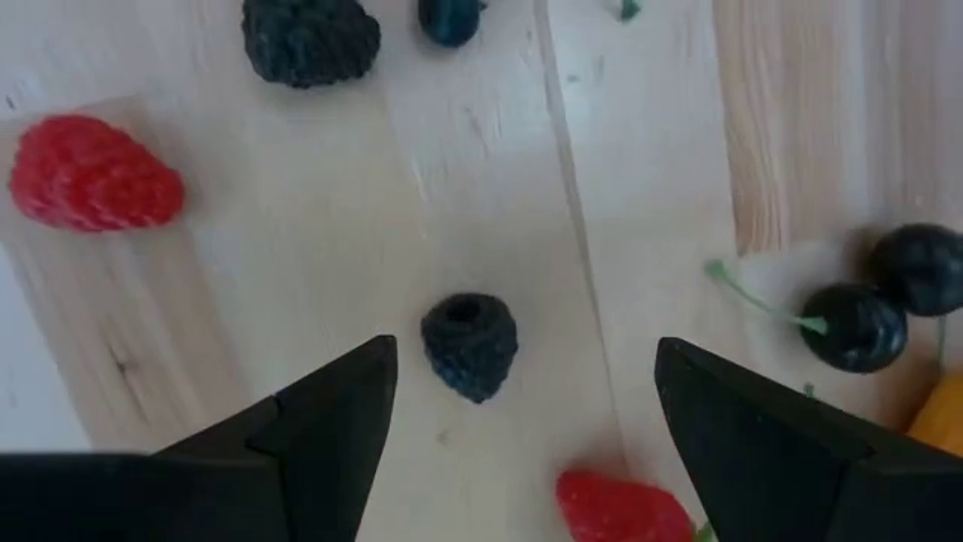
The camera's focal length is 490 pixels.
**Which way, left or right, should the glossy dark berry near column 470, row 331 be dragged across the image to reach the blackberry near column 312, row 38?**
Left.

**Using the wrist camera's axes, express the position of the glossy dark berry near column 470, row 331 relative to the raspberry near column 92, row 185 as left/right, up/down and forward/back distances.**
Right by 7.2 cm, then down by 3.0 cm, then forward by 1.9 cm.

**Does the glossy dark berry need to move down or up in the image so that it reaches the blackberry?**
Up.

